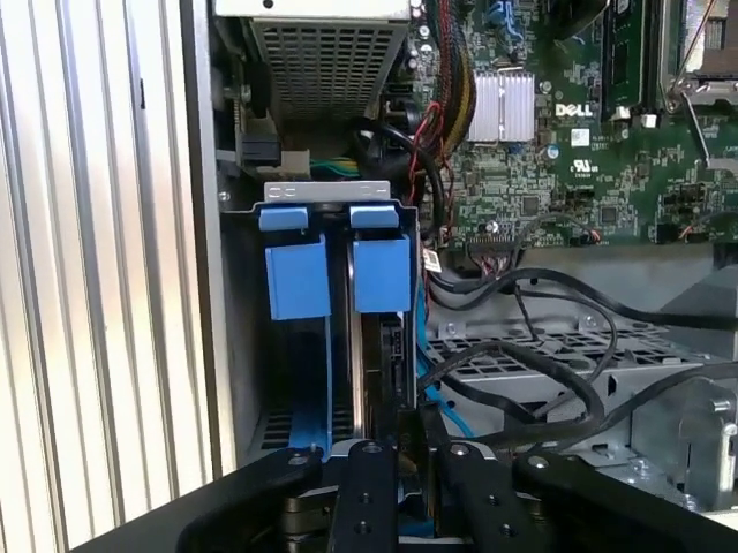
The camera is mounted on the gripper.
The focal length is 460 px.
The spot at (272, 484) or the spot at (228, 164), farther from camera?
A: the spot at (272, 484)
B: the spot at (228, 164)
B
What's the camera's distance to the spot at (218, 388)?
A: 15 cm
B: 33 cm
A
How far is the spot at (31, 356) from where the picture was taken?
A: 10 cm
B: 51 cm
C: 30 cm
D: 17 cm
C
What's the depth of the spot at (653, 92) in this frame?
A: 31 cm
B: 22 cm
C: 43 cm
A
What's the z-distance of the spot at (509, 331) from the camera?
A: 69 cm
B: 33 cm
B
